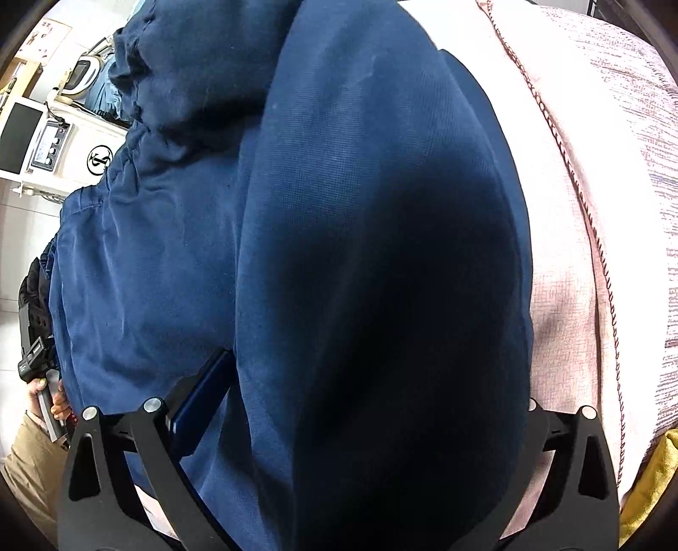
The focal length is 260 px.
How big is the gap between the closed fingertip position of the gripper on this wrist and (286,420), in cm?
5.0

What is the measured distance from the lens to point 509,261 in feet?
0.23

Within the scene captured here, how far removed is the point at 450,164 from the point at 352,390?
82 millimetres

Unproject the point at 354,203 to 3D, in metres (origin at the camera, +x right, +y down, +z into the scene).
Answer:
(0.006, -0.024, 0.082)

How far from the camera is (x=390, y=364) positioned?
0.08 meters

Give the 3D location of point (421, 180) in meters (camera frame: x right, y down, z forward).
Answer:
(0.028, -0.031, 0.077)

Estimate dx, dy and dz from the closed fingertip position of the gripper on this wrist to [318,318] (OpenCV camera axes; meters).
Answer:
(-0.007, -0.022, -0.044)

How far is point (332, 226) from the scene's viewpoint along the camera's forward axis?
84mm

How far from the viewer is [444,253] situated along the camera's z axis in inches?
2.90

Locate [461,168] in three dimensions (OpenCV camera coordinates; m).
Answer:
(0.042, -0.036, 0.074)

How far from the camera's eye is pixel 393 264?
78 millimetres

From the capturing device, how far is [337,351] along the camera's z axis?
0.267ft

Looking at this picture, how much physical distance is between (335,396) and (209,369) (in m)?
0.06

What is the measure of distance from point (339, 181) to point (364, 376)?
64 mm

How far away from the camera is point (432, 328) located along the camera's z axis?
0.07 m

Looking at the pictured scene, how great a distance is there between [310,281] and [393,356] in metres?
0.04

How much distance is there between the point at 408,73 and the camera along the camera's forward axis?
7.5cm

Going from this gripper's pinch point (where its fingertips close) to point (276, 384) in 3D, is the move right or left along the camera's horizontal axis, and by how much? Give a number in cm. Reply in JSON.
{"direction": "left", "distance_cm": 2.3}

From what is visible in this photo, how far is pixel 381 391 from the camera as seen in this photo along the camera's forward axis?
0.247 feet
